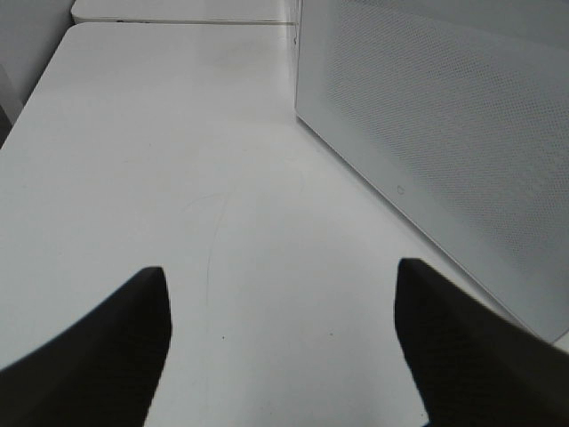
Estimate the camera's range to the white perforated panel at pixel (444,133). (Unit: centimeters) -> About 35.1 cm.
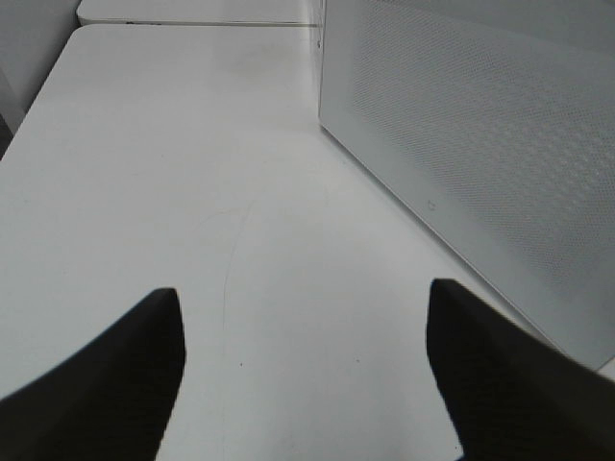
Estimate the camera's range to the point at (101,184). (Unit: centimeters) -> About 49.0 cm.
